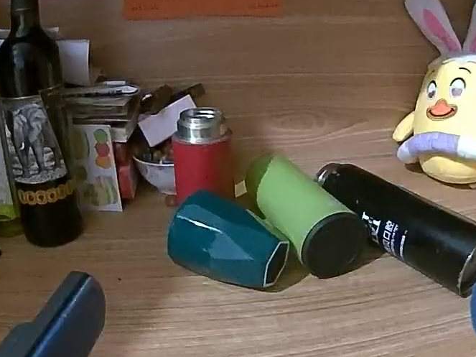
Query: Suppose someone pokes the yellow plush chick near [464, 127] so it slides left in the picture; does it go toward the centre or away from the centre of the frame?
Result: Toward the centre.
Query: Would someone who claims the wine bottle near [31, 110] lies right of the image centre be mistaken?
Result: Yes.
Query: Suppose I rotate this shot 90° counterclockwise to make it portrait. Will the red flask near [203, 153] sit higher or lower in the frame than the black cup near [407, 229]?
Result: Lower.
Query: If I poke the left side of the wine bottle near [31, 110], as seen in the image, does it move closer to the teal cup near [223, 240]?
Result: Yes.
Query: If the robot finishes with the teal cup near [223, 240] and moves on to the black cup near [407, 229], is its sideways motion in the image to the left or right?
Result: Right.
Query: If the robot clears objects from right to left in the image, which does it pick first, the green cup near [303, 215] or the yellow plush chick near [464, 127]?
Result: The yellow plush chick.
